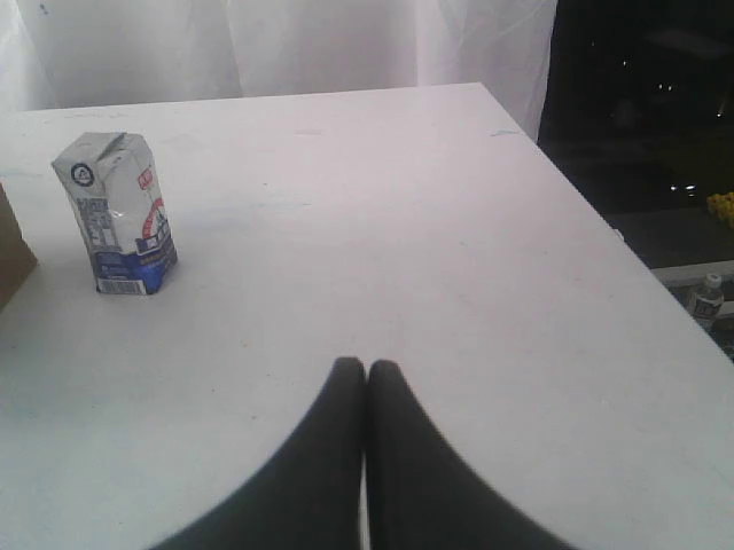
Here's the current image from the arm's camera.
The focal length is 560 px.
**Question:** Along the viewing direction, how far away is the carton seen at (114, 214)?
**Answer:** 36.2 cm

